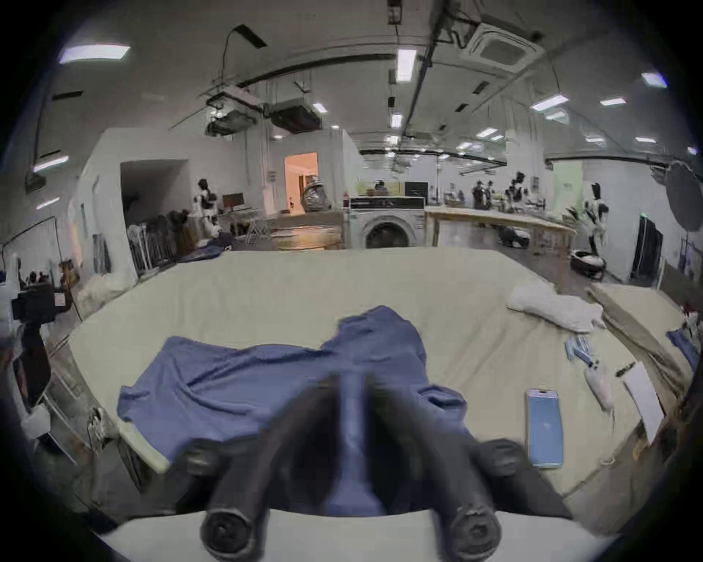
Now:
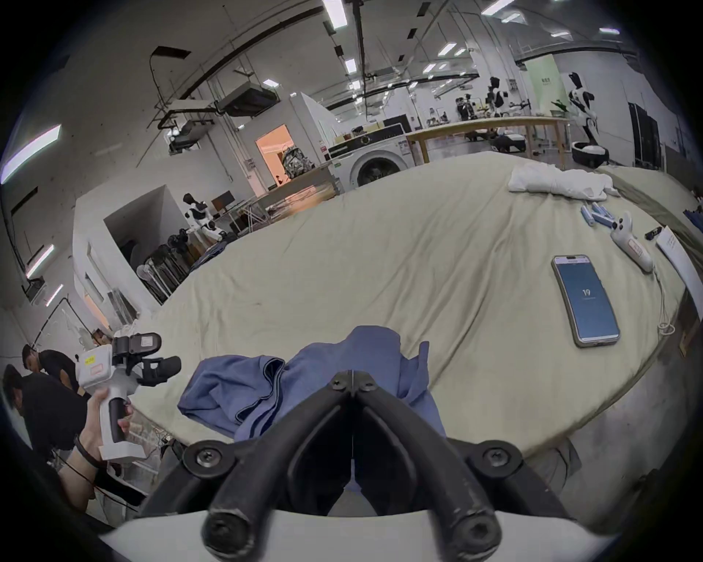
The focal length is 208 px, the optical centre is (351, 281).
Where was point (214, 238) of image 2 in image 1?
[211, 232]
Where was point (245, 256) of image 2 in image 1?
[240, 276]
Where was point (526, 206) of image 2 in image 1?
[519, 328]
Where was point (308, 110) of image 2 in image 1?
[342, 147]
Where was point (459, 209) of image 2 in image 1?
[458, 314]
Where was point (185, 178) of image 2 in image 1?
[208, 162]
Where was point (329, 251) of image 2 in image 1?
[328, 315]
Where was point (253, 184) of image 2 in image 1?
[266, 196]
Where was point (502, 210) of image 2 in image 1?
[497, 326]
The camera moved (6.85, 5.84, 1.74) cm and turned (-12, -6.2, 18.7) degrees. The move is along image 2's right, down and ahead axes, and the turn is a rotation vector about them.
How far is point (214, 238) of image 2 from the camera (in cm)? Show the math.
Same point in image 1: (211, 232)
Lens distortion: too large to triangulate
Depth ≈ 350.3 cm
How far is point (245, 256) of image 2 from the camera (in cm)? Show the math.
Same point in image 1: (240, 276)
Lens distortion: too large to triangulate
Depth ≈ 83.1 cm
